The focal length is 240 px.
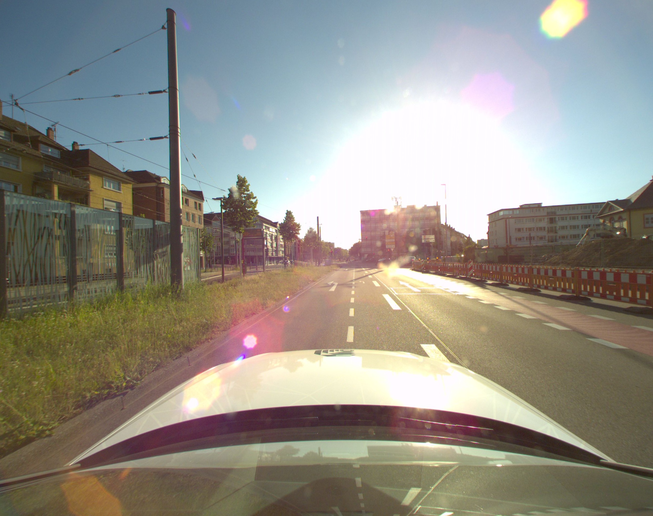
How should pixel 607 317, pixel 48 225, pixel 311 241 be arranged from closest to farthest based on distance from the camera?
pixel 48 225, pixel 607 317, pixel 311 241

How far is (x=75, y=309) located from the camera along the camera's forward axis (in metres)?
5.69

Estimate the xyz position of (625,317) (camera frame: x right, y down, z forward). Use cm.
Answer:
(715, 147, 594)

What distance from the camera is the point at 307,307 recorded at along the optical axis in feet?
24.8

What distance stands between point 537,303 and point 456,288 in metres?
4.00

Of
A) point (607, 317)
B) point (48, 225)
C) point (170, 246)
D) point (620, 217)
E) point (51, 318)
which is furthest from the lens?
point (620, 217)

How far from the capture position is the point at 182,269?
26.9ft

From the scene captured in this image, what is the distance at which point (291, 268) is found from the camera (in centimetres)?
2185

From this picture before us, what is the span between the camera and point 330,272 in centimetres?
2507

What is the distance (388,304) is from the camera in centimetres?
803

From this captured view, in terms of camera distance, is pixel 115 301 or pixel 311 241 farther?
pixel 311 241

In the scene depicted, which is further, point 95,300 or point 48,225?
point 95,300

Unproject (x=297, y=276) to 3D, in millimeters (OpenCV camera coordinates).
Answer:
(-2354, 1401, 17377)

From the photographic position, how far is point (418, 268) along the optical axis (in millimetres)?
30044

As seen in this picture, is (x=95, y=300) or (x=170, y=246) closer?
(x=95, y=300)

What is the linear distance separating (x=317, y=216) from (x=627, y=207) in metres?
57.9

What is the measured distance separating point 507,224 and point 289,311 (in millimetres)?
92244

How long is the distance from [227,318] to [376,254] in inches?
2851

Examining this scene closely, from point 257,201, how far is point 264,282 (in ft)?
13.5

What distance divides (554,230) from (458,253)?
229 feet

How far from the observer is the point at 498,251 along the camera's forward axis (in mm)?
29768

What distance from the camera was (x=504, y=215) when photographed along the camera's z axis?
78504mm

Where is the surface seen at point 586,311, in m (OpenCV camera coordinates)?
(6.97, 1.49, 6.67)
